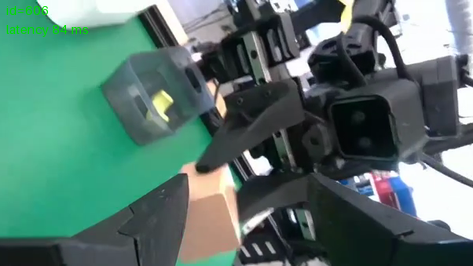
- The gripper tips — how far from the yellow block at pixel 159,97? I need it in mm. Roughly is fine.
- Around 405 millimetres
